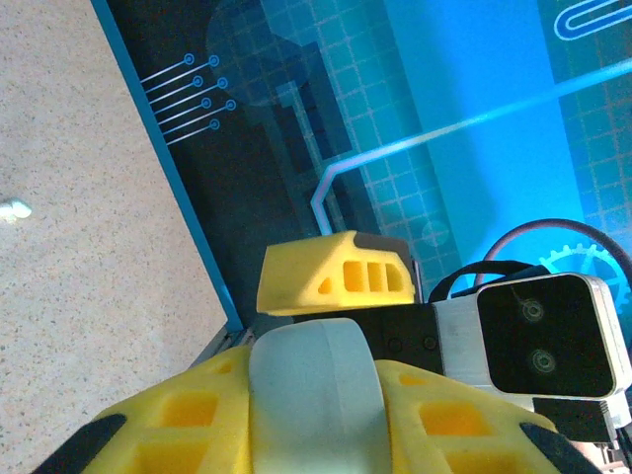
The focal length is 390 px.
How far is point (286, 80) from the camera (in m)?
0.602
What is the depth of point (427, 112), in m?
0.581
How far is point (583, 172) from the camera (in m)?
0.566
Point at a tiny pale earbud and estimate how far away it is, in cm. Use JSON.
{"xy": [14, 208], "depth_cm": 35.4}
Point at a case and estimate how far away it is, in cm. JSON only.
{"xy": [314, 405], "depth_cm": 6.8}
